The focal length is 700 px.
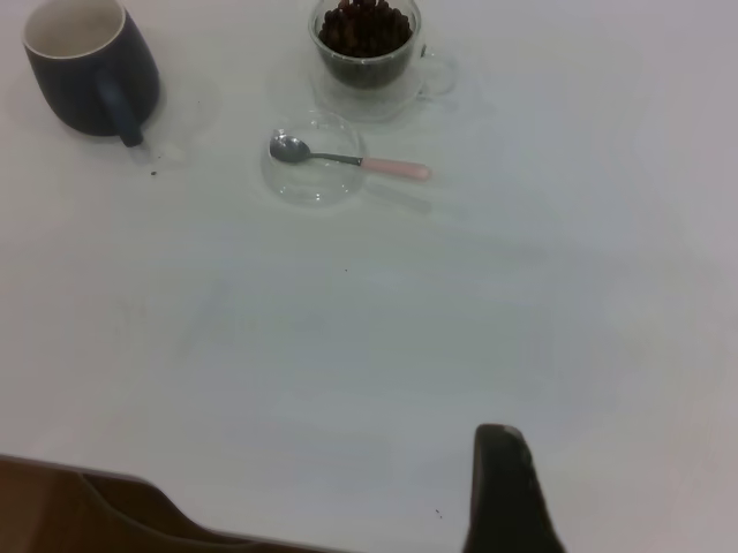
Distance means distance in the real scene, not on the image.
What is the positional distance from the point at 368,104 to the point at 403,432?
28.5 cm

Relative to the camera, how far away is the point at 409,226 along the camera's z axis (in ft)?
1.796

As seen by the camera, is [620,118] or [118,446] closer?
[118,446]

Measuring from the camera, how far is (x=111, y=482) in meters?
0.559

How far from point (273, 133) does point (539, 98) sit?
229 millimetres

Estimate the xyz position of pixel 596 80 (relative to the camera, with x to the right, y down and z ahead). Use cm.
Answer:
(20.3, -17.7, 61.4)

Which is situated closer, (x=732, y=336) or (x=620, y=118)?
(x=732, y=336)

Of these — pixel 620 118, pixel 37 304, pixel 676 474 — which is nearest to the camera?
pixel 676 474

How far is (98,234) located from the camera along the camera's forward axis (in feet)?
1.794

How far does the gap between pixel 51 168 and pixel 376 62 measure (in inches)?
10.92

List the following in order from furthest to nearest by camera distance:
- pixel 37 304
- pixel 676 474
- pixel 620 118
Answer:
pixel 620 118 → pixel 37 304 → pixel 676 474

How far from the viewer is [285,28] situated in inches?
25.53

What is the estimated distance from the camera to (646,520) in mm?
444

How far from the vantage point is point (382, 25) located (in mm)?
558

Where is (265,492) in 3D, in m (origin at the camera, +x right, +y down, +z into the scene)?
(-0.062, 0.136, 0.455)

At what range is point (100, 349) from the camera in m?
0.502

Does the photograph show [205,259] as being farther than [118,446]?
Yes

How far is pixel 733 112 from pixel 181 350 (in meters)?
0.490

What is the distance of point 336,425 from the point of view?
1.555 feet

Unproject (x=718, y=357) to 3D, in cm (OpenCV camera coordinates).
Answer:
(24.8, 5.2, 49.3)

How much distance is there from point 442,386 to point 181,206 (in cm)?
25.0

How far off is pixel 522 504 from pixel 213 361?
421mm

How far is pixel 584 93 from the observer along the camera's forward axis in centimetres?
60.7
